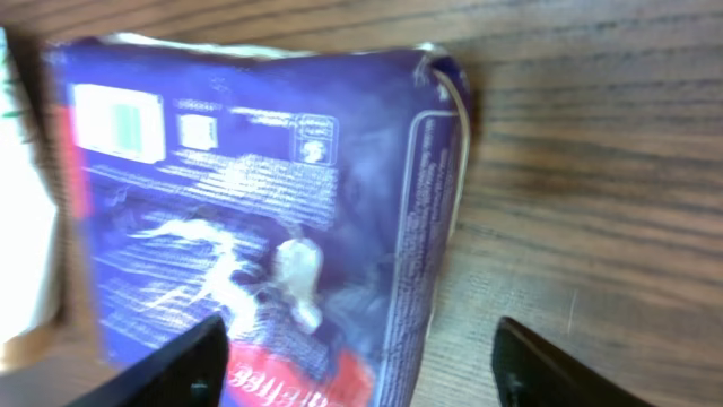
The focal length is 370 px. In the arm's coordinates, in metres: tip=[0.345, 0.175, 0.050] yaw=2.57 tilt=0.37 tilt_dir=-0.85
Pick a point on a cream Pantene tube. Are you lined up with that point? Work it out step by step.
Cream Pantene tube: pixel (28, 210)
Going straight down, the gripper lands at: (365, 322)
Gap right in the picture ≈ -0.229 m
Gap up in the picture ≈ -0.014 m (measured parallel to the ground, though from here the point appears above the landing spot)
Picture right, in the arm's axes = (cos(yaw), sin(yaw)) = (cos(2.57), sin(2.57)) = (-0.841, 0.541)
Picture up, in the arm's axes = (-sin(yaw), cos(yaw)) = (-0.541, -0.841)
Move = gap right * picture right + gap up * picture up = -0.229 * (-0.841, 0.541) + (-0.014) * (-0.541, -0.841) = (0.200, -0.112) m
New position = tip + move = (0.345, 0.175) + (0.200, -0.112) = (0.545, 0.063) m
Distance to move = sqrt(0.200^2 + (-0.112)^2) = 0.229 m
Lined up (within 0.02 m)? 0.229 >= 0.02, so no
